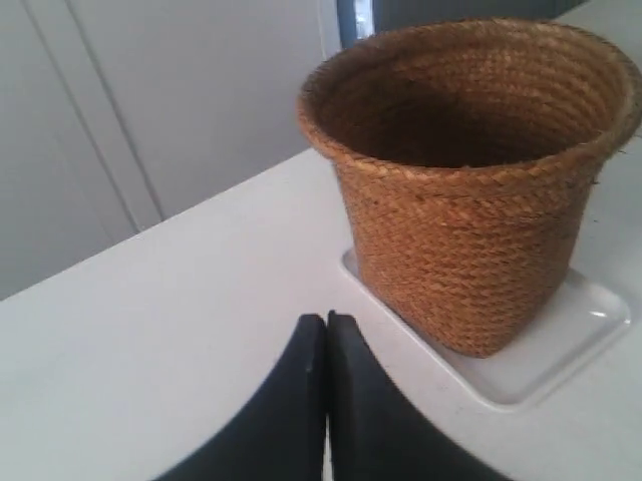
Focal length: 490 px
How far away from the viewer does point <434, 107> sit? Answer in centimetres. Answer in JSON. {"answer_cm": 52.1}
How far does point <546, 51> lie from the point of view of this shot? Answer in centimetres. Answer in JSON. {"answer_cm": 44.9}
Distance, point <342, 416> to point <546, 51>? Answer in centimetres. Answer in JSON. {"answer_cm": 45.9}
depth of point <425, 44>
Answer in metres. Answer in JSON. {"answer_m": 0.489}
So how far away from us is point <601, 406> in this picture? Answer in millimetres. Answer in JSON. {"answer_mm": 410}
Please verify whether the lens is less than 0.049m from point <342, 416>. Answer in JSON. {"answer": false}
